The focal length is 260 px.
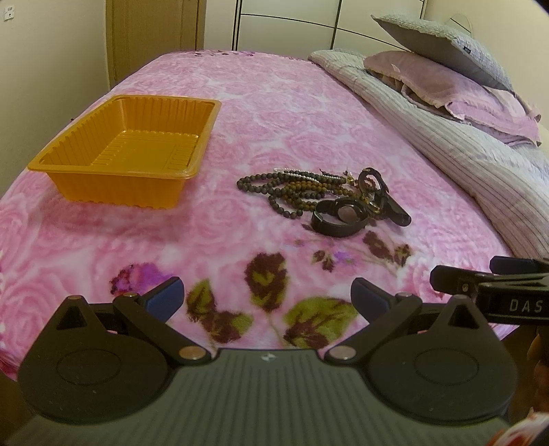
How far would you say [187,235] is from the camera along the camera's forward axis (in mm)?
246

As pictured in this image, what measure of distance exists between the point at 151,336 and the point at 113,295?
151 millimetres

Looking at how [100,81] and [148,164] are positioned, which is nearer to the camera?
[148,164]

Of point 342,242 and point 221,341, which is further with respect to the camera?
point 342,242

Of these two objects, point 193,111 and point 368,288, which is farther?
point 193,111

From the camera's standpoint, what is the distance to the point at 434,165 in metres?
0.502

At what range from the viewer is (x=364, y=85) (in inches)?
28.44

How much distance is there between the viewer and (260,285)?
0.215 m

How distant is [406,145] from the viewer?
0.551 metres

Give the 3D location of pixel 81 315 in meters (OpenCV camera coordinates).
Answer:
(-0.067, 0.035, 0.068)

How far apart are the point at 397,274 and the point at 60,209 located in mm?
392

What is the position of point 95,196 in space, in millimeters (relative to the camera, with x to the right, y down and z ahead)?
(-190, -23, 236)

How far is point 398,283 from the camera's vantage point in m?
0.237

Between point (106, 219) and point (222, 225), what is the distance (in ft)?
0.427

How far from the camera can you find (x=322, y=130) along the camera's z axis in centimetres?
52.6

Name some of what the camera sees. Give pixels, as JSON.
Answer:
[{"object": "bead strands", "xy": [292, 189]}]

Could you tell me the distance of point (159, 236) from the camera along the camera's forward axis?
0.237 metres

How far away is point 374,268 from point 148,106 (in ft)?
1.383
